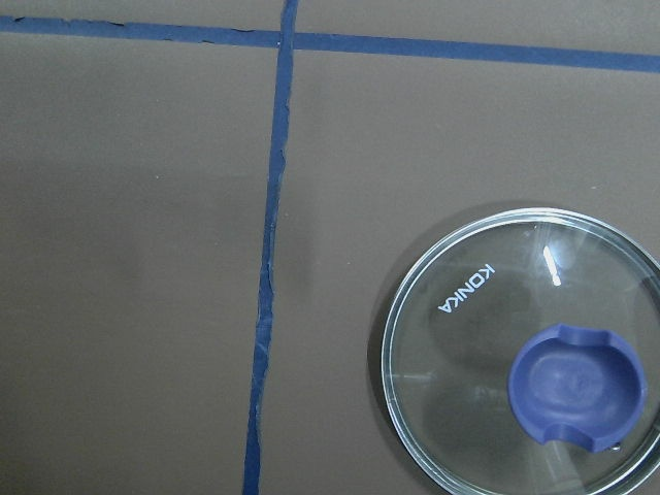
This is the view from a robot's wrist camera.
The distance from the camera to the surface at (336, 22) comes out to 0.28m.
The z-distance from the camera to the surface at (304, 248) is 0.28m.
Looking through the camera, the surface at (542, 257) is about 0.27m away.
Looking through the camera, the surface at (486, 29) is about 0.28m away.
